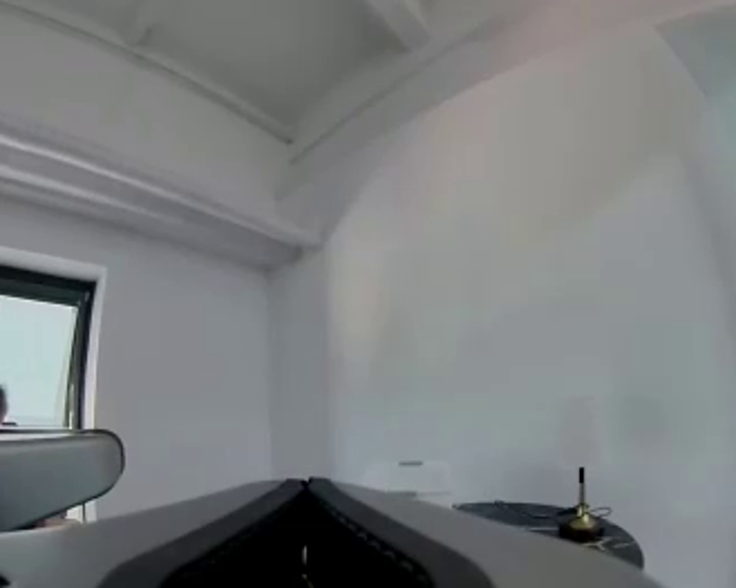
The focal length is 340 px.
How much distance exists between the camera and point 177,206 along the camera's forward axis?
1.41m

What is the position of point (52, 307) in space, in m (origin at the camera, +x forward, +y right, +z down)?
(1.348, -1.679, 0.046)

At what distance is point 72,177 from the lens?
3.403 feet

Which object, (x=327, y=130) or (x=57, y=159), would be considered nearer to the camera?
(x=57, y=159)

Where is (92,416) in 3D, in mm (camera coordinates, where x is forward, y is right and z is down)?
(1171, -1241, 556)

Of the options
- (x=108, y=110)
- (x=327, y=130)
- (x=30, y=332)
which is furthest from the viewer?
(x=327, y=130)

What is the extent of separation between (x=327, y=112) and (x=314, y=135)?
0.620 ft

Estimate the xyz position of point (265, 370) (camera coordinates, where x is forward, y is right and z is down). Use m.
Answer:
(2.010, -0.639, 0.477)

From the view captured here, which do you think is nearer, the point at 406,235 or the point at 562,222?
the point at 562,222

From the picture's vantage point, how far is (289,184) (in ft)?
7.40

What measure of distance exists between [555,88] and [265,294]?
193.8cm

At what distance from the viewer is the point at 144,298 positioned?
1.51m

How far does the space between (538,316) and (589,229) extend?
36.4 centimetres

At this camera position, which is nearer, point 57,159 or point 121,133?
point 57,159

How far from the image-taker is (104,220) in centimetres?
140.1

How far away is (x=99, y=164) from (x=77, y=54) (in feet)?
4.00

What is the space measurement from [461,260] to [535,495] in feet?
3.10

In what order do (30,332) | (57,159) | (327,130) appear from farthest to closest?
(327,130), (30,332), (57,159)

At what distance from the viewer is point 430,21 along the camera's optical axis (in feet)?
6.12

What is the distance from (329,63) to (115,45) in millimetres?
1445

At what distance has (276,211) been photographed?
7.505 ft

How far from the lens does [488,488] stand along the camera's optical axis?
1.16 meters

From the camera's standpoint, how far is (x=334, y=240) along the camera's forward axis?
188.7 cm
